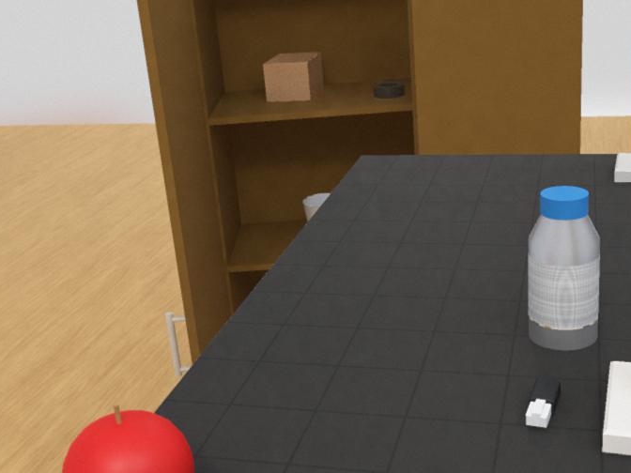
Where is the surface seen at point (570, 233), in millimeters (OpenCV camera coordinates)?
(161, -2, 564)

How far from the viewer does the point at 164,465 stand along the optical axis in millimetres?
430

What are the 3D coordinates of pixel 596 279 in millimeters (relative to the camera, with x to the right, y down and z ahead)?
(182, 28, 579)

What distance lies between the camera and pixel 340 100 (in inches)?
63.61

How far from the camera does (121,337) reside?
2.726 m

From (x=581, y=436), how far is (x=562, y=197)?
0.153 metres

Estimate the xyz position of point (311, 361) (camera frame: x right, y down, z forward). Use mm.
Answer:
(-3, 84, 604)

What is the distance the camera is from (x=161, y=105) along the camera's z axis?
1.234m

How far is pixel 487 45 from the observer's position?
4.639ft

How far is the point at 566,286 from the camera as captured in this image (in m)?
0.571

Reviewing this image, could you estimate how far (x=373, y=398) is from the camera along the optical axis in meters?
0.553

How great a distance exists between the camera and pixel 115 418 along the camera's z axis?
0.446 meters

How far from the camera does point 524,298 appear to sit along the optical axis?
2.184 ft
